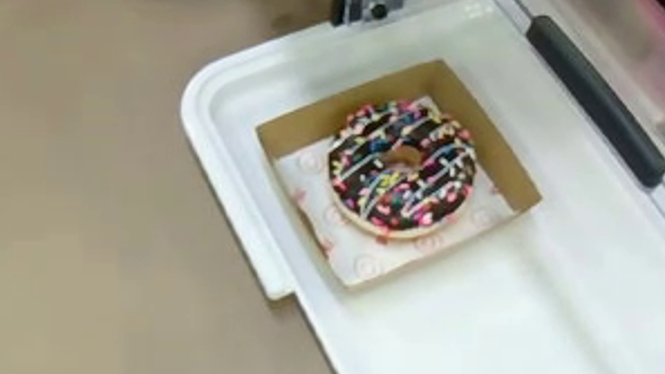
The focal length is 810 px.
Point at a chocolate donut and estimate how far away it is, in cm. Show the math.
Position in the image: (401, 160)
Edge pixels: (328, 169), (475, 169)
Span in the image = 475 - 328 = 147 px
Physical span ~ 9.2 cm
Depth = focal length * physical span / span in the image = 810 * 9.2 / 147 = 50.7 cm
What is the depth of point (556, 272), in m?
0.511
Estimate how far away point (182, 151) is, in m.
0.545
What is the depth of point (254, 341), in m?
0.483
